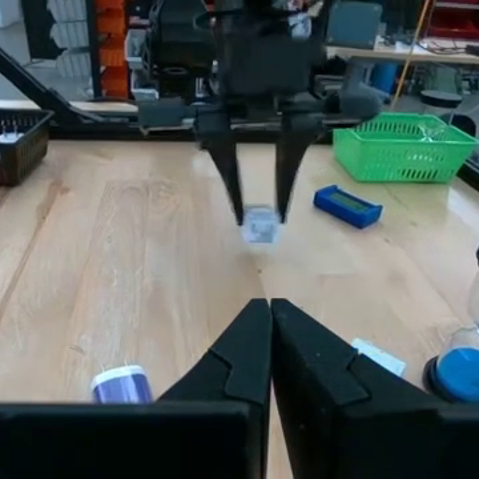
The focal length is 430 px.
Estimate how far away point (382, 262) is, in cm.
38.0
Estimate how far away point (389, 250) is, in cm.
39.8
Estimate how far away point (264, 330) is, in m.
0.084
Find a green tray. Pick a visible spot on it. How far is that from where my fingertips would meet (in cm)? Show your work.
Where the fingertips would meet: at (268, 315), depth ≈ 10.9 cm
Green tray: at (405, 147), depth ≈ 49.8 cm
Forward = object depth - fingertip depth = 49.8 - 10.9 = 38.9 cm
Right of the fingertips ≈ 19.6 cm
Down from the fingertips ≈ -12.8 cm
Total distance = √(forward² + right² + down²) = √(38.9² + 19.6² + (-12.8)²) = 45.4 cm
